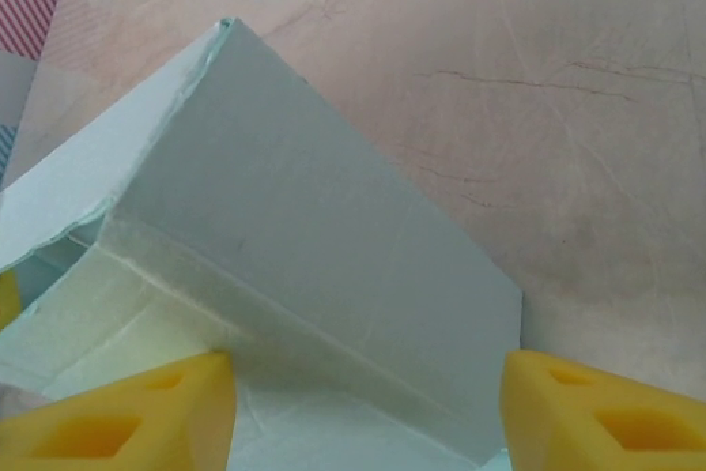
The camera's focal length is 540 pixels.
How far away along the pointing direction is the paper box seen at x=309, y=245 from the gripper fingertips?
Approximately 0.9 cm.

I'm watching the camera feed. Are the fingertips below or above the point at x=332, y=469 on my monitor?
Above.

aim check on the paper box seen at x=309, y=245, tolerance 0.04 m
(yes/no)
Yes.

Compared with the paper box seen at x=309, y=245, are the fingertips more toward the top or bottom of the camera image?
Bottom.

